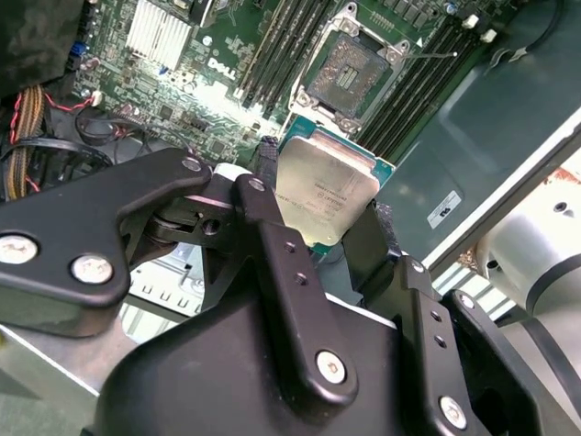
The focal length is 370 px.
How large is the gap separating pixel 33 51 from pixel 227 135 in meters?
0.16

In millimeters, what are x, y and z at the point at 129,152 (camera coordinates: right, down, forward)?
(-164, -66, 369)

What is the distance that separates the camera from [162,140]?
0.37 metres

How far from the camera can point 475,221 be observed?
0.23 m

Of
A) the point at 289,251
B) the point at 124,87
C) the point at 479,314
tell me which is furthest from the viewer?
the point at 124,87

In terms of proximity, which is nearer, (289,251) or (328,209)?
(289,251)

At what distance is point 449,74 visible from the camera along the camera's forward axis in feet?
1.05

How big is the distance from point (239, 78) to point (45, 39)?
147 mm

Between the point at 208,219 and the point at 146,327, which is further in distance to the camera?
the point at 146,327

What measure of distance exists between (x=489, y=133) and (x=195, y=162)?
0.788ft

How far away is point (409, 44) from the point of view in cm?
30.9

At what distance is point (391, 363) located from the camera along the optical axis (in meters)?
0.08

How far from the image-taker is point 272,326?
0.07 m

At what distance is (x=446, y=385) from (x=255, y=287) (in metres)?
0.04

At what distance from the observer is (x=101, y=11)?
0.30 metres

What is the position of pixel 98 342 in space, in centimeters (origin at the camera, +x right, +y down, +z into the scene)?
(-3.3, 2.2, 6.2)

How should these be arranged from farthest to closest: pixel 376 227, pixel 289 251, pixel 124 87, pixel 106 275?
pixel 124 87 > pixel 376 227 > pixel 289 251 > pixel 106 275

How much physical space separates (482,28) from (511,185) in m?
0.15

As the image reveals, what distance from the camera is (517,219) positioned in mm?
393

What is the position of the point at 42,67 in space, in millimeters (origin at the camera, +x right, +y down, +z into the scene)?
(-186, -113, 269)

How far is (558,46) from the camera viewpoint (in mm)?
241

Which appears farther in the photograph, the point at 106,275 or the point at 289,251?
the point at 289,251
